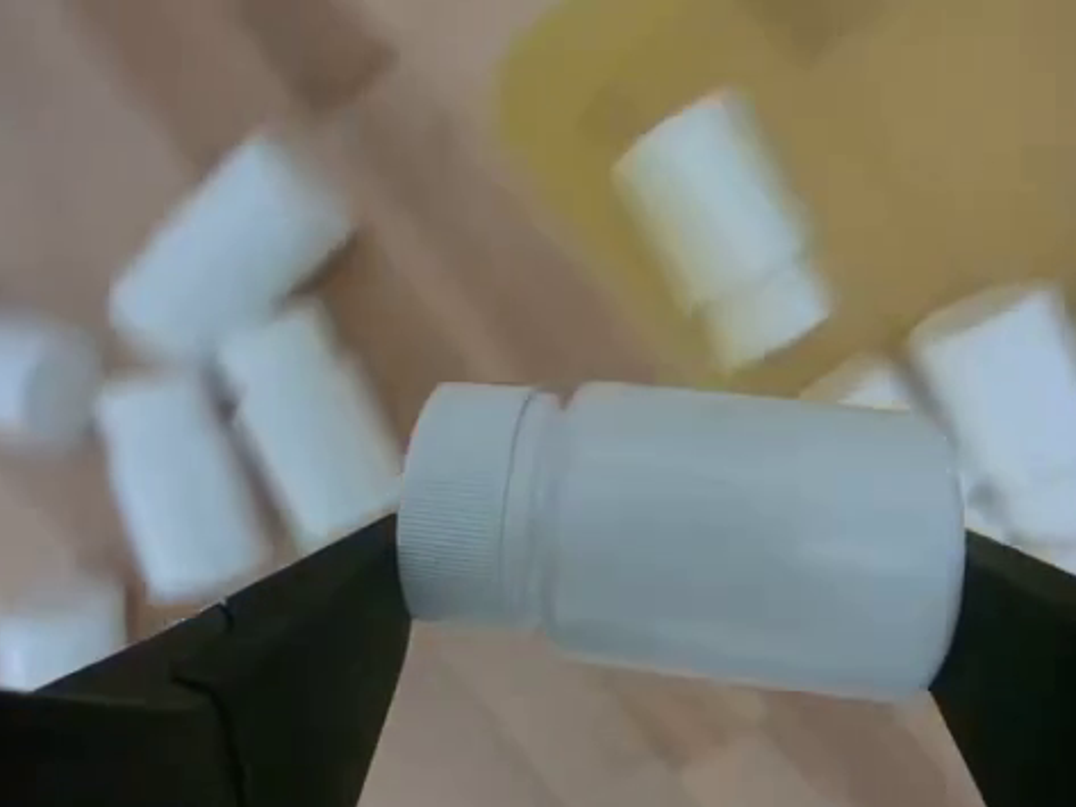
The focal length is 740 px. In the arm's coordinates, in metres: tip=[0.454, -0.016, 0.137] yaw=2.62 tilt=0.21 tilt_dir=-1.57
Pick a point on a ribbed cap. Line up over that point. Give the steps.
Ribbed cap: pixel (451, 539)
Going straight down, the gripper lands at: (657, 538)
Error right in the picture: about -0.025 m
Error up in the picture: about 0.005 m
Picture right, in the arm's axes = (cos(yaw), sin(yaw)) = (cos(2.62), sin(2.62)) = (-0.867, 0.498)
Picture up, in the arm's axes = (-sin(yaw), cos(yaw)) = (-0.498, -0.867)
Move = error right * picture right + error up * picture up = -0.025 * (-0.867, 0.498) + 0.005 * (-0.498, -0.867) = (0.019, -0.017) m
Goal = tip + move = (0.454, -0.016) + (0.019, -0.017) = (0.473, -0.033) m
Distance to move = sqrt(0.019^2 + (-0.017)^2) = 0.025 m
Lined up to begin with (within 0.02 m)? 0.025 >= 0.02, so no
